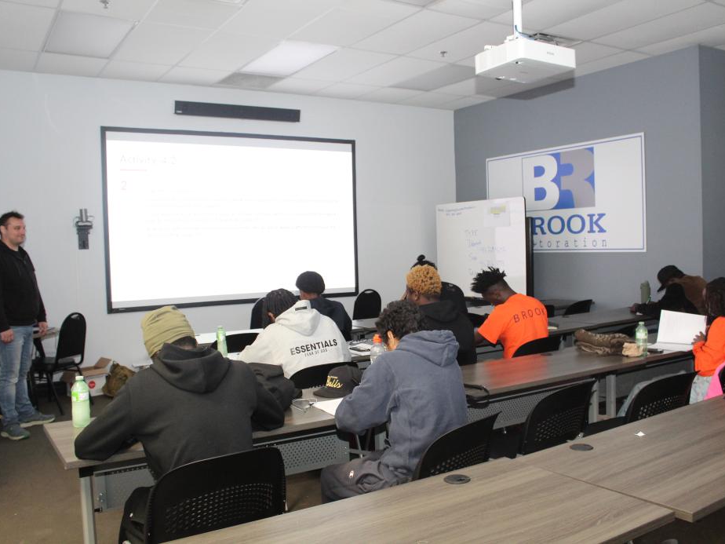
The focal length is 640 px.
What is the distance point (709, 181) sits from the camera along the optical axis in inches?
231

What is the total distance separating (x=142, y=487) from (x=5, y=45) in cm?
438

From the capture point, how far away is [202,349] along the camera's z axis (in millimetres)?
2179

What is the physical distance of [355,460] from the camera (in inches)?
98.5

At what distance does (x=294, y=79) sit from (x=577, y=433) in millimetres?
4952

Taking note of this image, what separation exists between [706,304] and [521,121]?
14.3 ft

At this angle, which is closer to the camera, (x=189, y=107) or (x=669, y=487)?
(x=669, y=487)

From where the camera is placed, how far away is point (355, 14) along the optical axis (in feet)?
15.6

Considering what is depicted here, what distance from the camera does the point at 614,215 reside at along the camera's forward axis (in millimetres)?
6520

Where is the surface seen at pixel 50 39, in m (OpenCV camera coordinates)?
(-2.48, -1.85, 5.16)

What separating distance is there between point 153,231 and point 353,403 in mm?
4860

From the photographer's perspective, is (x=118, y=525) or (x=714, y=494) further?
(x=118, y=525)

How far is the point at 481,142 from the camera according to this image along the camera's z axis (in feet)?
26.4

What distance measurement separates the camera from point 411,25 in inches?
198

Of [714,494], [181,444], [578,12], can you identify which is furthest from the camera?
[578,12]

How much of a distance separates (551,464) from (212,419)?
107 cm

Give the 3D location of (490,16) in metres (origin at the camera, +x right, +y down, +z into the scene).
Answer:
(0.97, -1.93, 4.85)

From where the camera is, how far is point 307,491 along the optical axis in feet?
12.3

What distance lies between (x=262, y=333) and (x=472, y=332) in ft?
4.19

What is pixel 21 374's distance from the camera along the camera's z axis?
511 cm

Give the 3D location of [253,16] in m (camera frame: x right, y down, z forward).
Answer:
(-0.80, -1.89, 4.76)

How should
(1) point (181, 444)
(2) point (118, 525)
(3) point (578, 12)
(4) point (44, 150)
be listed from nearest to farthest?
(1) point (181, 444), (2) point (118, 525), (3) point (578, 12), (4) point (44, 150)

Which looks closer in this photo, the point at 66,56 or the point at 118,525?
the point at 118,525
